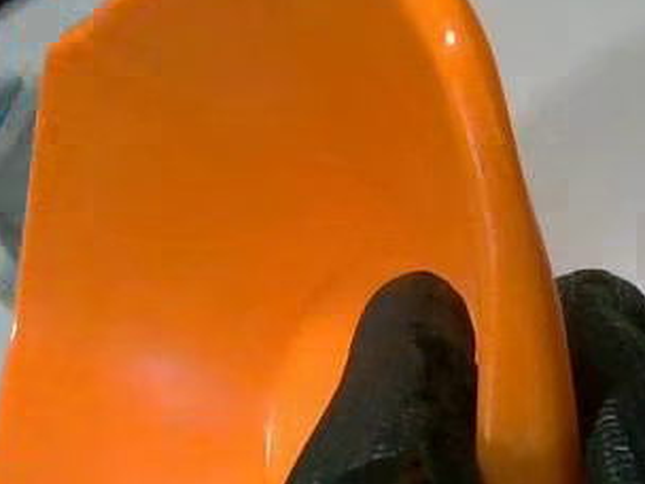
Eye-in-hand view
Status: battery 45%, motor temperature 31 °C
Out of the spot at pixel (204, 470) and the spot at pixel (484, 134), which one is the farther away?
spot at pixel (204, 470)
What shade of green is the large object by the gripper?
Orange
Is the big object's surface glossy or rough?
It is smooth and glossy, with a few shiny highlights.
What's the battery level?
45%
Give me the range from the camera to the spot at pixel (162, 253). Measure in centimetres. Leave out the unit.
19.1
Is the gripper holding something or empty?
It appears to be holding the object by its edge, with a finger on each side.
